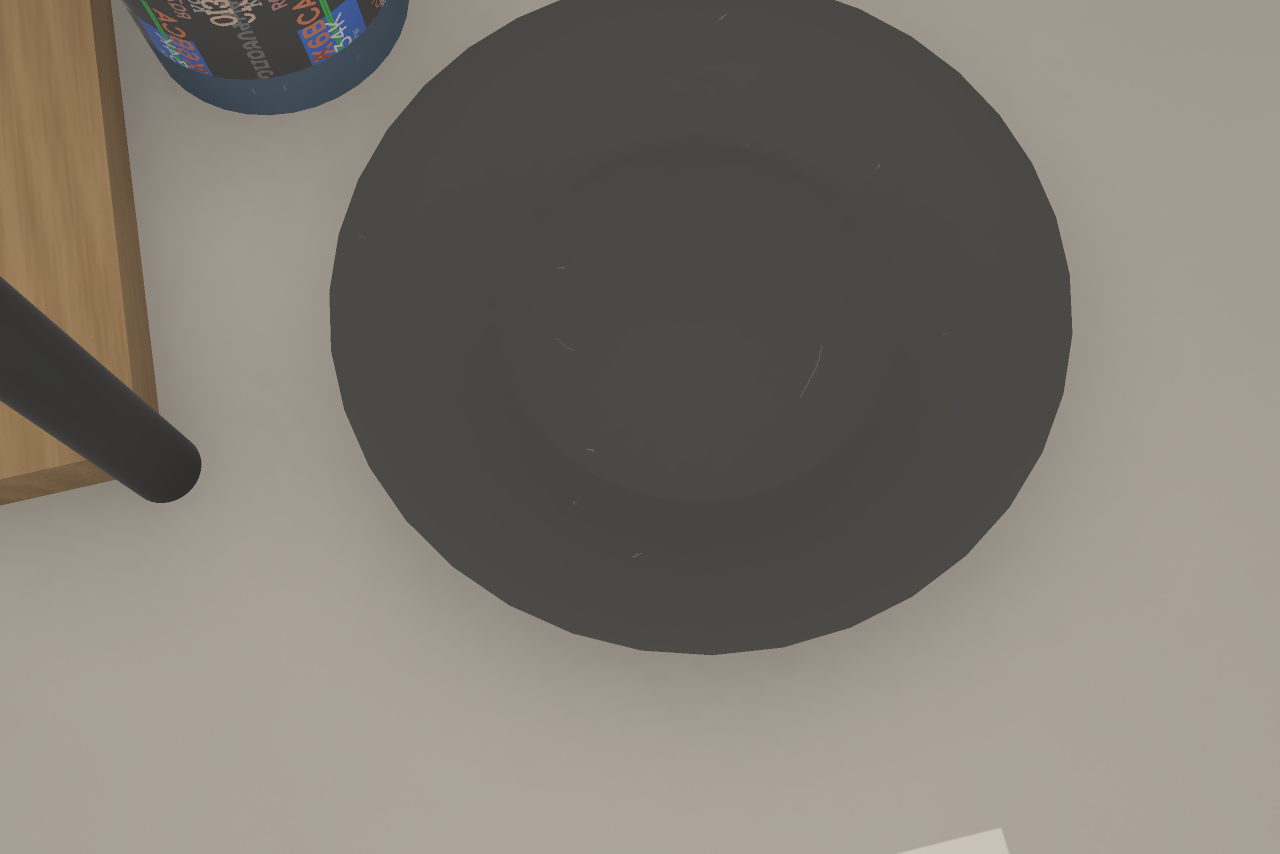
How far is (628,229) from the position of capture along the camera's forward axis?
0.289 m

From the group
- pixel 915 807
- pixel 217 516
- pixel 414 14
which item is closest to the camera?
pixel 915 807

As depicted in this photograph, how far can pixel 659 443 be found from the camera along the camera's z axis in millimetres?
272

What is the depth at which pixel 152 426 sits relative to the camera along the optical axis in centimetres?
25.0

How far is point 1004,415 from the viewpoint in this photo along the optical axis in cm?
26.1

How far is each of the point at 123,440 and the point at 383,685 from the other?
7.2 centimetres

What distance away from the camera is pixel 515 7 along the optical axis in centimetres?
31.4

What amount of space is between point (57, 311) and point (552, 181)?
11.3cm

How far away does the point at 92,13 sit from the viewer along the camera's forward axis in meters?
0.299

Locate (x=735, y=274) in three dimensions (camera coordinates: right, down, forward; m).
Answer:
(0.022, -0.035, 0.285)

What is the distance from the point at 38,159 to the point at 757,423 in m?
0.174

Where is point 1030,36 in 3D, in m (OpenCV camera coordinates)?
(0.097, -0.097, 0.309)

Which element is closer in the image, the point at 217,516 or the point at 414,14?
the point at 217,516

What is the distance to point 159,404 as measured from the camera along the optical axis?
0.923 feet

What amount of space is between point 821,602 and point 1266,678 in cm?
9.6

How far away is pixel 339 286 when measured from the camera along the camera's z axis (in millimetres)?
269

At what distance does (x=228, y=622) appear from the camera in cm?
26.5

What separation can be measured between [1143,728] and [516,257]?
16.8 centimetres

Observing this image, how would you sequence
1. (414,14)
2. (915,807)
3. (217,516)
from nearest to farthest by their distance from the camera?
(915,807) → (217,516) → (414,14)

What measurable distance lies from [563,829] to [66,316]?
0.153 m

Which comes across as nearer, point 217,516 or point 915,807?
point 915,807

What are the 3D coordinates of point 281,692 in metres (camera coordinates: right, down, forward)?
(-0.075, 0.055, 0.260)

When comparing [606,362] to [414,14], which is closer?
[606,362]
